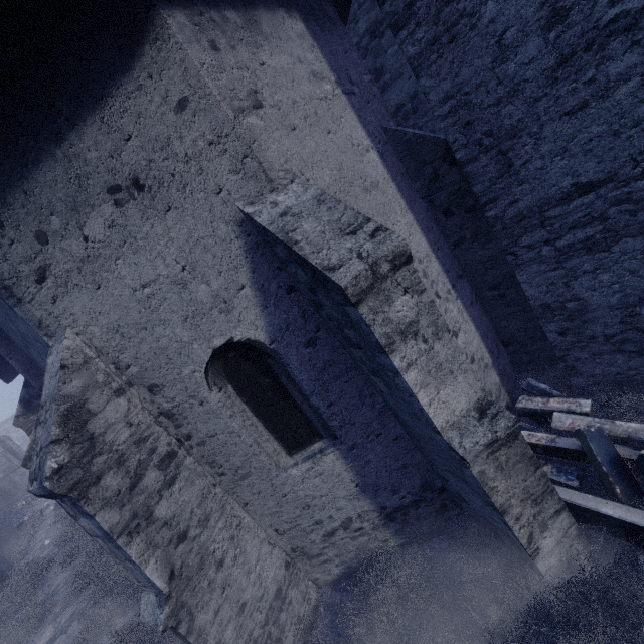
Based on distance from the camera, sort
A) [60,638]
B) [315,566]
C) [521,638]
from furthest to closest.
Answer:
[60,638] > [315,566] > [521,638]

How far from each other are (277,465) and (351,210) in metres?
3.45

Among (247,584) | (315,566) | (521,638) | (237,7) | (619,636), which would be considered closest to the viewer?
(619,636)

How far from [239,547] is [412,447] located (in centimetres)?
263

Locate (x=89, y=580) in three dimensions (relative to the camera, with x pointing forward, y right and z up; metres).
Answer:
(8.97, -6.49, -7.19)

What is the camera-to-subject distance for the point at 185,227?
3.40 metres

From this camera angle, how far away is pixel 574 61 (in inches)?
124

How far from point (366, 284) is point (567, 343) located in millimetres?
4020

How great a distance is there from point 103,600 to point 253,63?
1088 cm

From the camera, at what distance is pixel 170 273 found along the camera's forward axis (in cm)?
356

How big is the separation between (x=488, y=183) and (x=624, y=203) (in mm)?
1418

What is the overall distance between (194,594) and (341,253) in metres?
4.13

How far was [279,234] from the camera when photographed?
2.94 metres

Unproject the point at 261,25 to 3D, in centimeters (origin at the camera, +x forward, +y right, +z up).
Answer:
(358, -68, 329)

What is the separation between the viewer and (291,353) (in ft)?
12.5

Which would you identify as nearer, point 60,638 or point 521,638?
point 521,638

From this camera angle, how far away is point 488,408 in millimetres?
3006

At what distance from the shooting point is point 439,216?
5.09 m

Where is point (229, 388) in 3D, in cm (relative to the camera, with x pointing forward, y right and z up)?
(411, -118, -85)

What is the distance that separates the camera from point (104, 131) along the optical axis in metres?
3.13

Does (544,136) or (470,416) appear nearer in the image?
(470,416)

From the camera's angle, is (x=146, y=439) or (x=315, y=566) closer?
(x=146, y=439)

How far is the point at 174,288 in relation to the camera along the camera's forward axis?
3609mm
